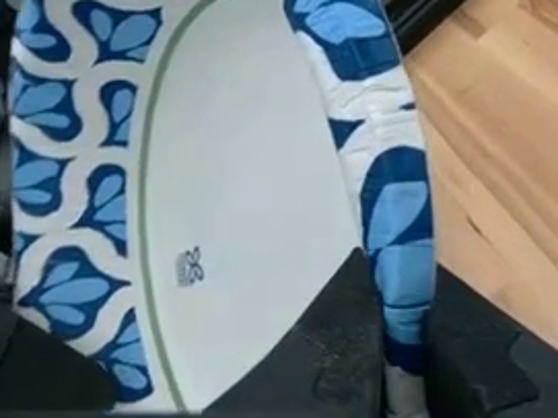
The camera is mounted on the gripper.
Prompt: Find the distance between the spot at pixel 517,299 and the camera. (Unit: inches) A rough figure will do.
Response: It's 15 in away.

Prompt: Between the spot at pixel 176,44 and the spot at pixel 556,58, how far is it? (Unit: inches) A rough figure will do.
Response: Roughly 14 in in a straight line.

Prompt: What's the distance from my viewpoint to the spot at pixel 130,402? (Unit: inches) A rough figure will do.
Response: 8 in from the camera.

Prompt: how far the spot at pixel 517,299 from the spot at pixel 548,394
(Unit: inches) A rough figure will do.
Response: About 13 in, straight-line.

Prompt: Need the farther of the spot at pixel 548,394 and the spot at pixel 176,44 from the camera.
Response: The more distant is the spot at pixel 176,44.

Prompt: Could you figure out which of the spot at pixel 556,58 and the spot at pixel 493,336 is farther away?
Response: The spot at pixel 556,58 sits farther back.

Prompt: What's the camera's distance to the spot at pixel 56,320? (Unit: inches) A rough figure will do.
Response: About 8 in from the camera.

